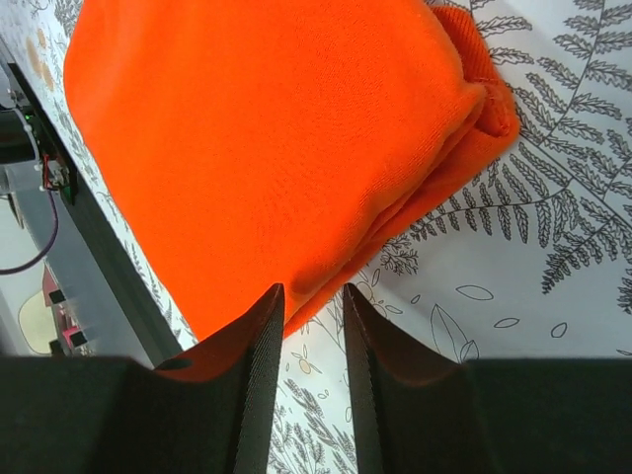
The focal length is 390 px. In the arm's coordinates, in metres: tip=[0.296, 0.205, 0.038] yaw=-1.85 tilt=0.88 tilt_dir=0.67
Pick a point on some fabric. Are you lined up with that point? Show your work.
Fabric: at (346, 114)
Spot straight below the gripper: (316, 289)
Offset right in the picture ≈ 0.010 m
Offset up in the picture ≈ 0.065 m
Picture right, in the arm's axes = (cos(yaw), sin(yaw)) = (cos(-1.85), sin(-1.85)) = (-0.276, -0.961)
Picture up, in the arm's axes = (-sin(yaw), cos(yaw)) = (0.961, -0.276)
Move = offset right × picture right + offset up × picture up = 0.010 × (-0.276, -0.961) + 0.065 × (0.961, -0.276) = (0.060, -0.028) m
New position = tip + move = (0.296, 0.205) + (0.060, -0.028) = (0.356, 0.177) m
Length of the move = √(0.060² + (-0.028)²) = 0.066 m
Lined up (within 0.02 m)? 0.066 ≥ 0.02, so no
